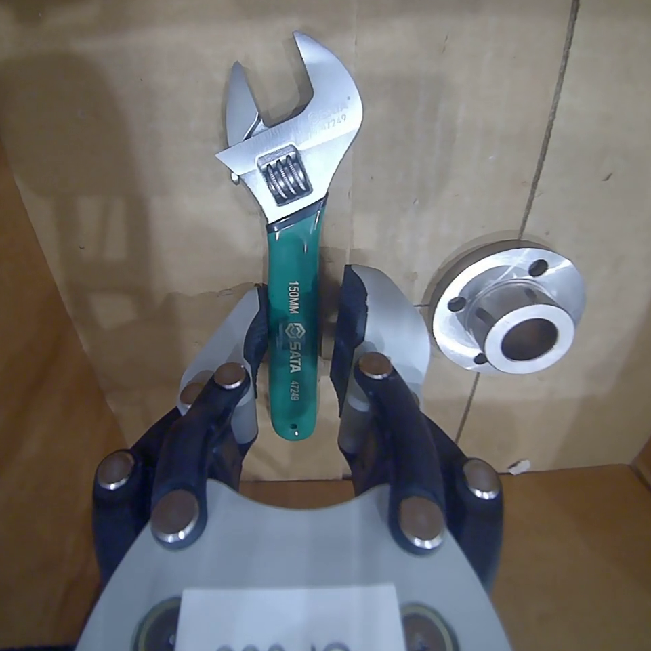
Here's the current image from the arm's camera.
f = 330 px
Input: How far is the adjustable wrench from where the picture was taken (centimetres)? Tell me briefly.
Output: The adjustable wrench appears at a camera distance of 9.8 cm.
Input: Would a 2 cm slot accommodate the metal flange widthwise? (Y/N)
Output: N
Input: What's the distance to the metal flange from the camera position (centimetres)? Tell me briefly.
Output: The depth of the metal flange is 10.2 cm.
